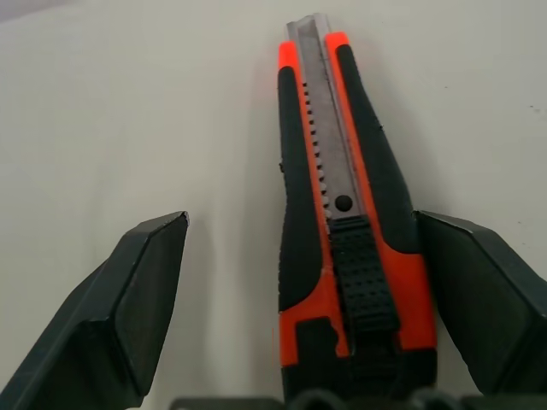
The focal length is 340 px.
Question: Need the closer of the spot at pixel (436, 301) and the spot at pixel (506, 305) to the camera.
Answer: The spot at pixel (506, 305)

Question: How far does the spot at pixel (422, 358) lie from the point of view of this shot? Give it in mm. A rough figure will do.
Answer: 69 millimeters

Question: Can you measure the spot at pixel (485, 271) to the spot at pixel (506, 305)? Give it in mm. A rough figure will do.
Answer: 8 millimeters

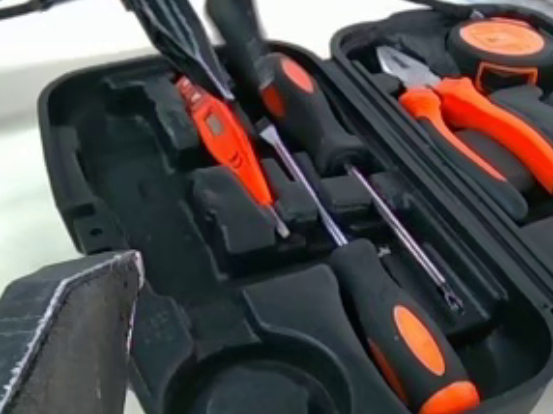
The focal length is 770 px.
Question: How far does the spot at pixel (151, 91) lie from the point of view of this shot? Give it in mm. A rough figure will do.
Answer: 377 millimeters

Question: Can you measure the spot at pixel (171, 177) to the spot at pixel (151, 91)? Give it in mm. A rough figure will do.
Answer: 54 millimeters

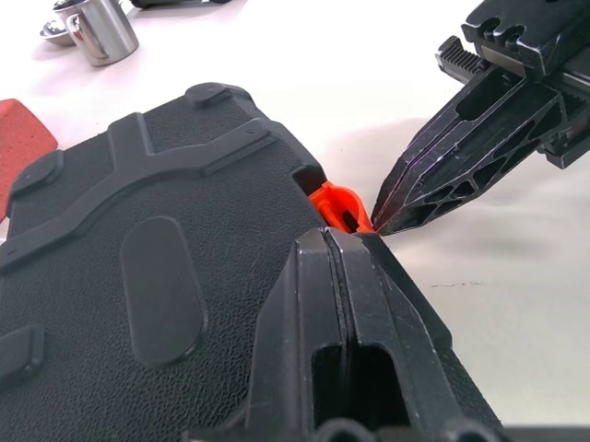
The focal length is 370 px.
Question: How far does the spot at pixel (438, 51) lie from the point of view of this shot? Give it in mm. A rough figure will do.
Answer: 175 millimeters

Question: Can you measure the spot at pixel (438, 51) to the spot at pixel (102, 372)? Give it in mm. A rough figure will do.
Answer: 194 millimeters

